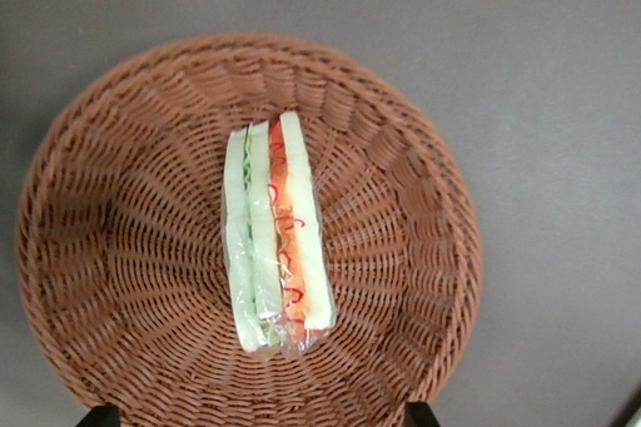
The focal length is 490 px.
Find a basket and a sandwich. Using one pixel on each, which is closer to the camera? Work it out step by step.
Basket: at (84, 237), depth ≈ 33.0 cm
Sandwich: at (276, 237), depth ≈ 25.3 cm
Compare the depths: 25.3 < 33.0
Closer: sandwich
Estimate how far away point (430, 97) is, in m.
0.327
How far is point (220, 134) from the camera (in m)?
0.320
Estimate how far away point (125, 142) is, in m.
0.313
